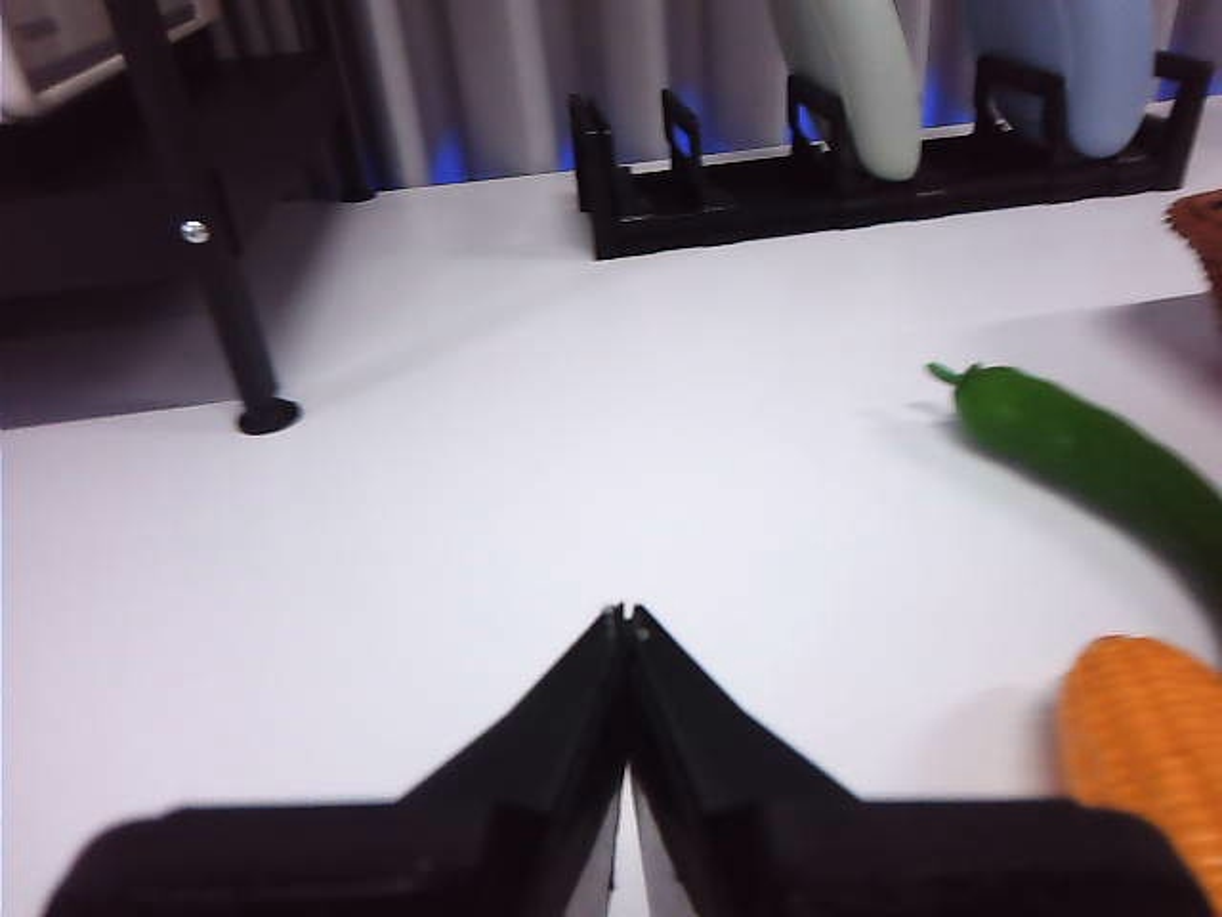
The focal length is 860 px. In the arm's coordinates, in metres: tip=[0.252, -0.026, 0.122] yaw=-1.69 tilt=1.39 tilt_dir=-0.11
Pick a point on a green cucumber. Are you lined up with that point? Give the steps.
Green cucumber: pixel (1098, 461)
Spot straight below the gripper: below the picture
Gap right in the picture ≈ 0.159 m
Gap up in the picture ≈ 0.158 m
Picture right, in the arm's axes = (cos(yaw), sin(yaw)) = (cos(-1.69), sin(-1.69)) = (-0.119, -0.993)
Picture up, in the arm's axes = (-sin(yaw), cos(yaw)) = (0.993, -0.119)
Move = gap right · picture right + gap up · picture up = 0.159 · (-0.119, -0.993) + 0.158 · (0.993, -0.119) = (0.138, -0.177) m
Goal = tip + move = (0.252, -0.026) + (0.138, -0.177) = (0.390, -0.203) m
Length of the move = √(0.138² + (-0.177)²) = 0.224 m
Lined up (within 0.02 m)? 0.224 ≥ 0.02, so no
